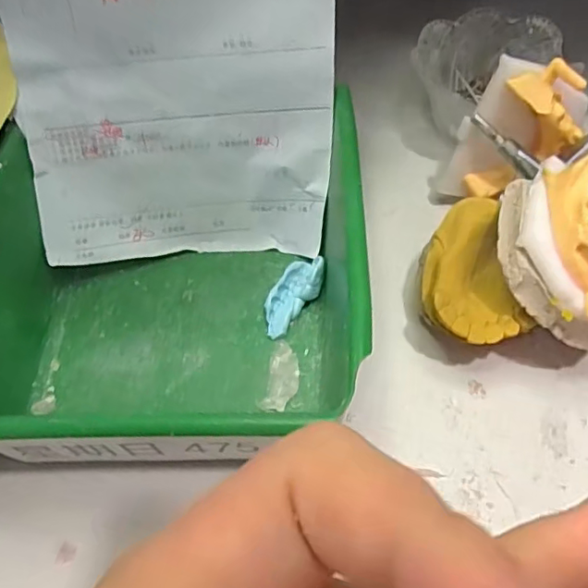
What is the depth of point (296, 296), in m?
0.267
